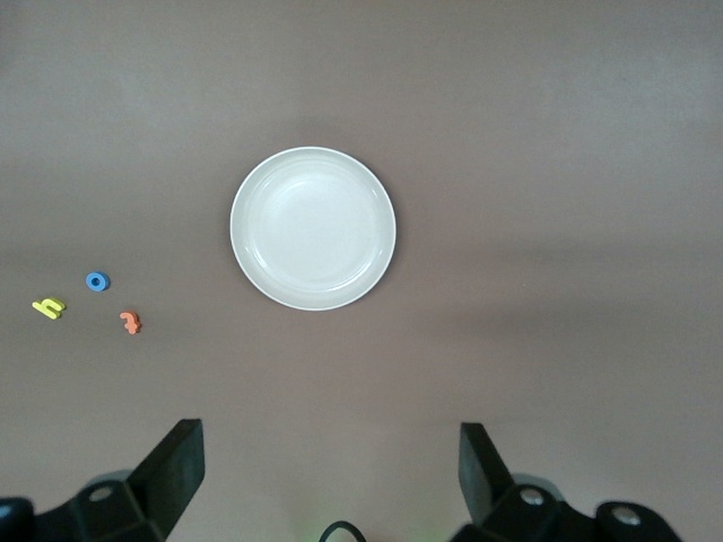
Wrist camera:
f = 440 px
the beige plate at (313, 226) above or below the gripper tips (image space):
above
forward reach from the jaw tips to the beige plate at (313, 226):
39.3cm
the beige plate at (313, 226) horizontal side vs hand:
left
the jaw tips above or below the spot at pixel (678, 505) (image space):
above
